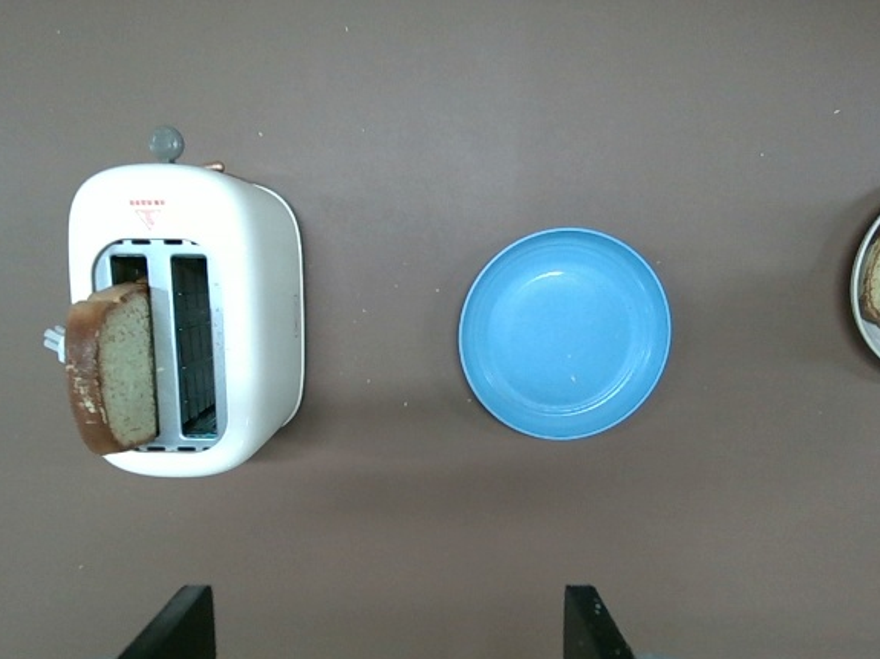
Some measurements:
Is the gripper more to the left than the toaster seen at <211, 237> is?
No
What horizontal-and-vertical displacement aligns the gripper with the slice seen at <109, 327>?
Along its own axes, the gripper should go toward the slice seen at <109, 327> by 18.6 centimeters left and 7.2 centimeters up.
What move do the gripper fingers need, in their own frame, to reach the blue plate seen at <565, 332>?
The end effector reaches the blue plate with its fingertips after moving 14.0 centimeters right, 6.6 centimeters up and 41.1 centimeters forward.
